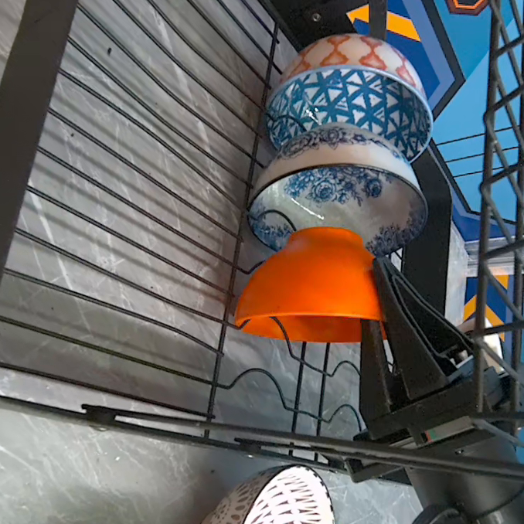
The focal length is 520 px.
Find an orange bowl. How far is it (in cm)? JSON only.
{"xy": [305, 286], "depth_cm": 28.0}
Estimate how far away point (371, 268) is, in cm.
29.2
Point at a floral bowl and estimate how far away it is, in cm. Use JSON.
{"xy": [335, 192], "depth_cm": 34.4}
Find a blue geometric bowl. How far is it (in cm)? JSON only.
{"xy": [345, 103], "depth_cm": 32.7}
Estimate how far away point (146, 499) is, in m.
0.30
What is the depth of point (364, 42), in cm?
32.8
